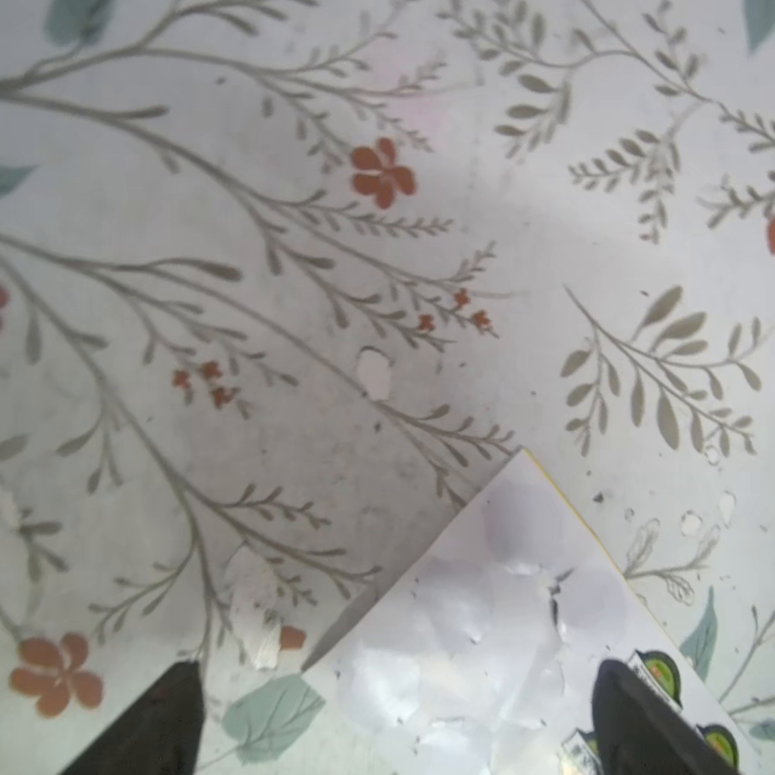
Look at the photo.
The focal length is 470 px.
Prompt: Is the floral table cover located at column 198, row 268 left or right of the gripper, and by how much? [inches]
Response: left by 1.8

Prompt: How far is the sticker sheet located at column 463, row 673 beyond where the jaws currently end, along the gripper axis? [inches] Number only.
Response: 0.7

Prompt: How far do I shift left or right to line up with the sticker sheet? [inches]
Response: right by 0.5

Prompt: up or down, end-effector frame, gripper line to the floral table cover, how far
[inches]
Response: up by 2.7

